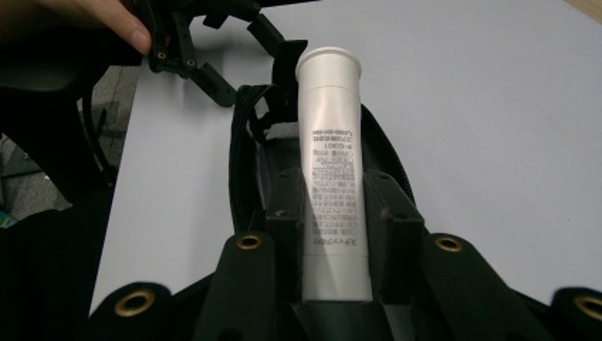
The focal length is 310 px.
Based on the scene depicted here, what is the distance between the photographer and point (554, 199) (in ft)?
0.695

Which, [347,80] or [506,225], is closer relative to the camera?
[347,80]

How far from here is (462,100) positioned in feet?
0.909

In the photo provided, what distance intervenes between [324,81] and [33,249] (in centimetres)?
32.8

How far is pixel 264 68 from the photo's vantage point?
0.315 m

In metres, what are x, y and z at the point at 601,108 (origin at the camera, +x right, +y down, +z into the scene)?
(0.259, -0.053, 0.264)

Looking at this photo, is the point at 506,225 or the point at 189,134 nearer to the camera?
the point at 506,225

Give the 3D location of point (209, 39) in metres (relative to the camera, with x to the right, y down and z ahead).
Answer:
(-0.105, -0.151, 0.355)

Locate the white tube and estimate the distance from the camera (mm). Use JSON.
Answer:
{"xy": [331, 171], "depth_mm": 96}

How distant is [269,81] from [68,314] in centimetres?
26.7

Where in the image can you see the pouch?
(244, 164)

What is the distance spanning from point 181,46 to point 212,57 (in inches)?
3.46

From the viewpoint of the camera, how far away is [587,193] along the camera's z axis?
0.701 ft

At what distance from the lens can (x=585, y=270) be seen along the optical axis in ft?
0.598

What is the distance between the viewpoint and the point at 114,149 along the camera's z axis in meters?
1.092

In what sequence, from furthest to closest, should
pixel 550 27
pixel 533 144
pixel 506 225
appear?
pixel 550 27 > pixel 533 144 > pixel 506 225

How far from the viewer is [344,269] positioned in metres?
0.083

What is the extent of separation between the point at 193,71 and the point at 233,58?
0.284 feet

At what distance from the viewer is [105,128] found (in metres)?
1.163
